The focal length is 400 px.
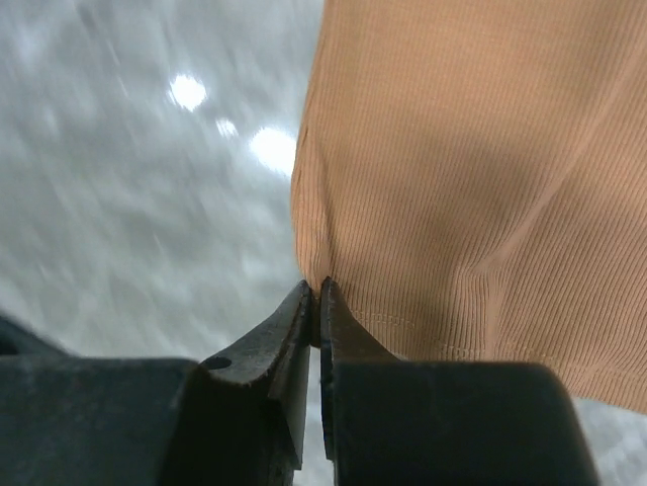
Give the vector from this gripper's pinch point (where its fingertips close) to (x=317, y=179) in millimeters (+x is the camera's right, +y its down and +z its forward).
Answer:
(1, -39, -12)

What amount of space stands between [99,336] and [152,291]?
4.1 centimetres

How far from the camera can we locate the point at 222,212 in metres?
0.15

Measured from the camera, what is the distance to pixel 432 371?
3.3cm

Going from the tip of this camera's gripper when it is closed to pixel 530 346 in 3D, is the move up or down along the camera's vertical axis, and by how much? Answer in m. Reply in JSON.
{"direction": "down", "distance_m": 0.019}

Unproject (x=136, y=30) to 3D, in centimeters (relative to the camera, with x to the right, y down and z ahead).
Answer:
(-6.7, -7.2, 13.5)

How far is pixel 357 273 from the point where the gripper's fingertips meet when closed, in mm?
17

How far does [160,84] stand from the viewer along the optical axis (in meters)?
0.14

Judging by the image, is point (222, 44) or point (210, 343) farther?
point (210, 343)

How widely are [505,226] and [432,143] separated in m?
0.04

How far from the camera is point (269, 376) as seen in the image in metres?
0.07

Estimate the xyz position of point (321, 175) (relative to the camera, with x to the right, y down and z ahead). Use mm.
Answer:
(-3, -22, 136)

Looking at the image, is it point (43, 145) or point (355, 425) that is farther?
point (43, 145)

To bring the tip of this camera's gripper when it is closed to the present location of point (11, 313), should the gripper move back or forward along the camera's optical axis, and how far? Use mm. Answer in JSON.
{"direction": "forward", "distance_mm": 39}

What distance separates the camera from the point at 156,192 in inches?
6.07

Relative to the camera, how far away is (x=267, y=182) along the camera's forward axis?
0.14 m

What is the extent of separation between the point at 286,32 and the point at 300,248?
0.238ft

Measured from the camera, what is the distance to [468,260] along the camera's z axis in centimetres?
13.5

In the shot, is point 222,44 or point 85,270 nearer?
point 222,44

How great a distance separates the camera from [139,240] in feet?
0.53

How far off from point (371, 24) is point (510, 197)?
0.07 m

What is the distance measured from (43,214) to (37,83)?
0.05 m

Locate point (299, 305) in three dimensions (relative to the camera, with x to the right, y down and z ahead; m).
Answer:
(-0.009, 0.019, 0.117)

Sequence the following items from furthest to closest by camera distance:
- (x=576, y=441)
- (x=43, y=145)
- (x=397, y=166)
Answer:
(x=43, y=145) > (x=397, y=166) > (x=576, y=441)

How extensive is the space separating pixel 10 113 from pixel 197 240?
87 millimetres

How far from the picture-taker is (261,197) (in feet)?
0.48

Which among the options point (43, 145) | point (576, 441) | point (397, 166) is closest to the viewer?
point (576, 441)
